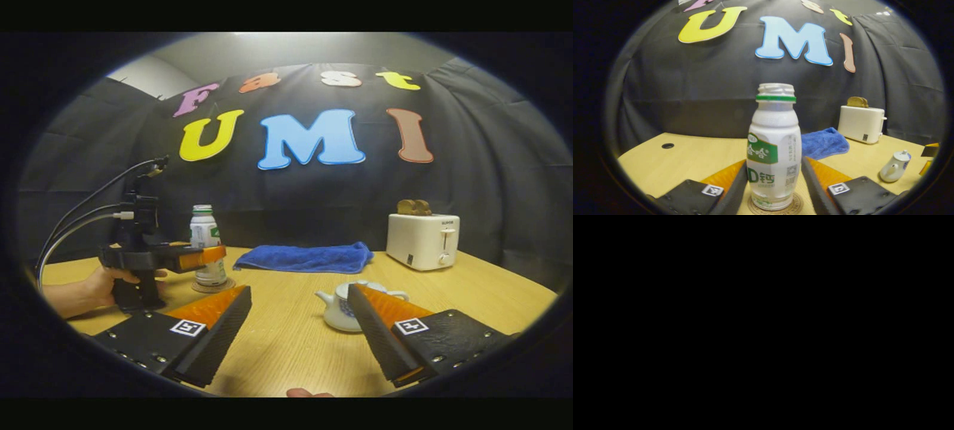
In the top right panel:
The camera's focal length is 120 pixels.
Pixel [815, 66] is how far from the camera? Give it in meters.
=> The camera is 0.467 m from pixel [815, 66].
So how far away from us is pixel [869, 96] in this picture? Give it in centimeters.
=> I'd say 53.9 cm.
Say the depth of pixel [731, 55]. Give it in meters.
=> Around 0.413 m.
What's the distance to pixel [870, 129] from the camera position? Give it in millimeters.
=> About 311 mm.
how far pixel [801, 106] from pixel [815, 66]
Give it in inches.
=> My estimate is 8.9 in.
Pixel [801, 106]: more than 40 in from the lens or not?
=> No.
